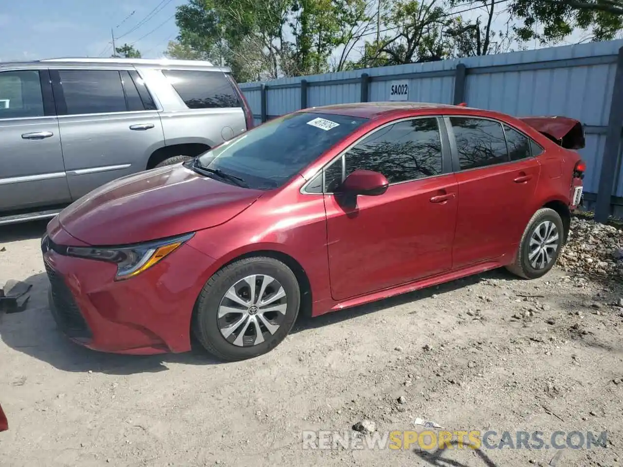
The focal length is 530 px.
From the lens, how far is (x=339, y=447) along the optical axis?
2688 mm

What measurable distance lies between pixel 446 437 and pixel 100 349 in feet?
6.74

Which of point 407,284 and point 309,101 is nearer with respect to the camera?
point 407,284

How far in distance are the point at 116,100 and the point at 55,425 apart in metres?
4.43

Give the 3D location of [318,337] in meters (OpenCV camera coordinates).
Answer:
(0.05, 0.76, 3.84)

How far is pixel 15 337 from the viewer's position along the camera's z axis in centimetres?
371

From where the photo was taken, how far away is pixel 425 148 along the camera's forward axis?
4.18 meters

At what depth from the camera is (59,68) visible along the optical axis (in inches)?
235

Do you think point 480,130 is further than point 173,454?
Yes

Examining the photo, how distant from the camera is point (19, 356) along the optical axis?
136 inches

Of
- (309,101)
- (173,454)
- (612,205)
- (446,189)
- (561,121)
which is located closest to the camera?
(173,454)

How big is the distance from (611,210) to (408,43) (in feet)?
62.0

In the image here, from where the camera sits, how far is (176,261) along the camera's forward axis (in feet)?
10.2

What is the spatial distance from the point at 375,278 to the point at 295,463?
162 centimetres

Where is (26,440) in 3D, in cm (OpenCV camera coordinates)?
(-145, 105, 268)

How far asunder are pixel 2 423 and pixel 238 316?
1.36 m

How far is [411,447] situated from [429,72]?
7893mm

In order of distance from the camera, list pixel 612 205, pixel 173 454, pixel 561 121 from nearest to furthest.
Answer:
1. pixel 173 454
2. pixel 561 121
3. pixel 612 205

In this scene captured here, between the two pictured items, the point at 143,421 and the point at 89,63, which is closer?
the point at 143,421

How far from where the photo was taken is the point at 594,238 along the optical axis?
6.20m

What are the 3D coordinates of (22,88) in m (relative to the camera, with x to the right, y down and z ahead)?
(-3.16, -1.59, 5.79)

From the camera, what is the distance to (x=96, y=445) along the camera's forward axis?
2656mm

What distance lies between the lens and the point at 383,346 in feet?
12.3
